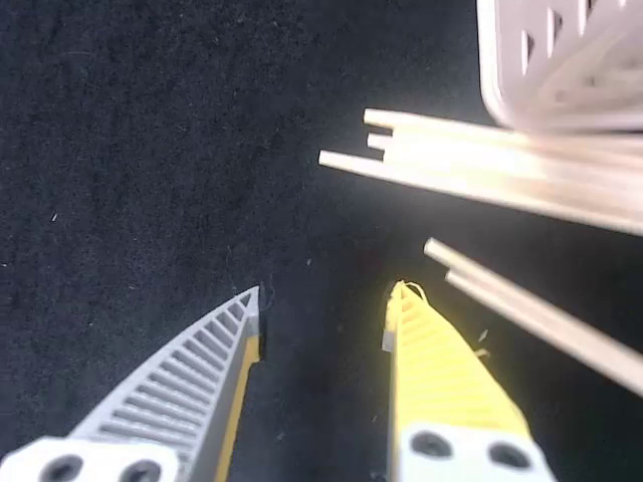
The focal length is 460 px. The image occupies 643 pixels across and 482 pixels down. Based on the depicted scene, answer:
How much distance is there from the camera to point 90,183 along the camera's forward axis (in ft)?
0.589

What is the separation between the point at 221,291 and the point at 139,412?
0.319 feet

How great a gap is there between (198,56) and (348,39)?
5.9 cm

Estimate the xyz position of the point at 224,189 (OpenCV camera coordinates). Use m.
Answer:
(-0.034, -0.018, 0.181)

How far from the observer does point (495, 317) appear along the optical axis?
0.185m

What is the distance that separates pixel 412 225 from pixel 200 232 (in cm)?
8.5

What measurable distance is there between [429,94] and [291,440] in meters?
0.149

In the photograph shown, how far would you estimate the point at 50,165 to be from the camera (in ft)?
0.587

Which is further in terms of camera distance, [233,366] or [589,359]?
[589,359]

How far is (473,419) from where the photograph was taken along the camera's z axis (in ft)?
0.276

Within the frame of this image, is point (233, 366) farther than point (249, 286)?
No

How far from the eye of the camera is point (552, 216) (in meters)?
0.185

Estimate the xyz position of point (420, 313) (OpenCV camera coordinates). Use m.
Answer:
(0.029, 0.021, 0.121)

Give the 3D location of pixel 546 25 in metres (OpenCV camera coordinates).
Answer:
(0.078, -0.070, 0.152)

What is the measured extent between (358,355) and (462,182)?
0.081 metres

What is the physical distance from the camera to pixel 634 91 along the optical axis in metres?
0.146

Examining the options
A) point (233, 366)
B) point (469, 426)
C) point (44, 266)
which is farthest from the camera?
point (44, 266)

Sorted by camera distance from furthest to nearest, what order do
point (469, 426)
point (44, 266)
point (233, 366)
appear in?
point (44, 266)
point (233, 366)
point (469, 426)

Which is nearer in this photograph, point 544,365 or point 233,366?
point 233,366

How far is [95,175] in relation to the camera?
18.0cm

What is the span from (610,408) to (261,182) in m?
0.169

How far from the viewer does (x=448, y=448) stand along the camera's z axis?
0.075 m

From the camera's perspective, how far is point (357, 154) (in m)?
0.183
